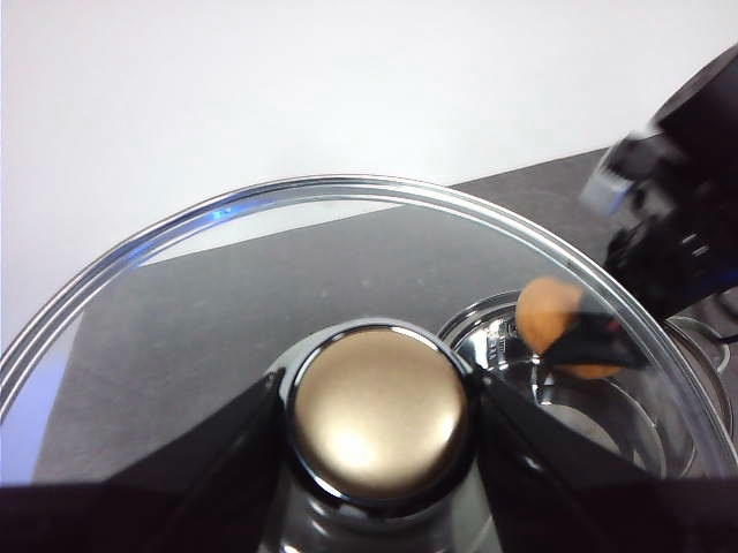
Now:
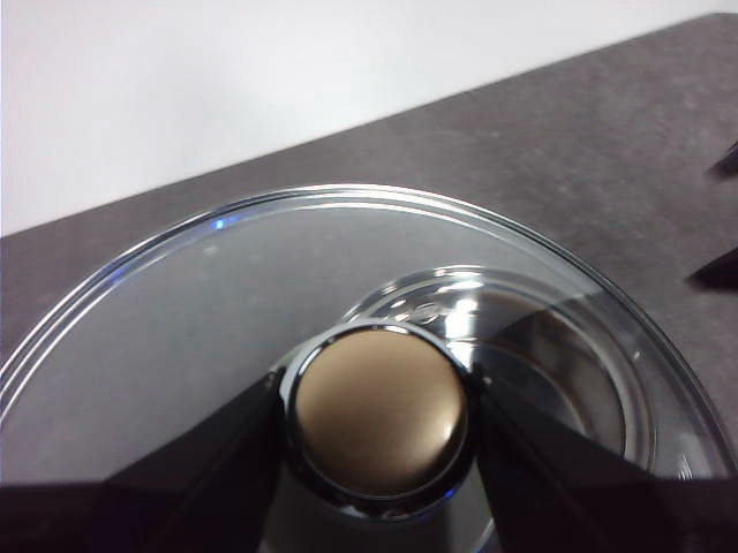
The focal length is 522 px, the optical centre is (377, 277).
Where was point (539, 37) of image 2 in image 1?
[632, 114]
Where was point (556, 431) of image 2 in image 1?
on the gripper
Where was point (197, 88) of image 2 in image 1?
[331, 145]
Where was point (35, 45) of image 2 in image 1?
[215, 105]
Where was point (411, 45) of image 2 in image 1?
[513, 117]
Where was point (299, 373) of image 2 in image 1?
moved
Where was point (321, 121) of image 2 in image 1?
[428, 178]
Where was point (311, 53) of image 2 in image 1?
[427, 121]
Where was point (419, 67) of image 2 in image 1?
[519, 136]
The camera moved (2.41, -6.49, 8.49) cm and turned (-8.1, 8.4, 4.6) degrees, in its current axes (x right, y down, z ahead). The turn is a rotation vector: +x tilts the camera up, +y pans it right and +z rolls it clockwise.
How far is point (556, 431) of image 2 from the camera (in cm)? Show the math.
Same point in image 1: it moves with the camera, so can't triangulate
Depth by eye ≈ 9.4 cm
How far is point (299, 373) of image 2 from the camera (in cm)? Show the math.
Same point in image 1: it moved, so can't triangulate
Depth by eye ≈ 10.9 cm
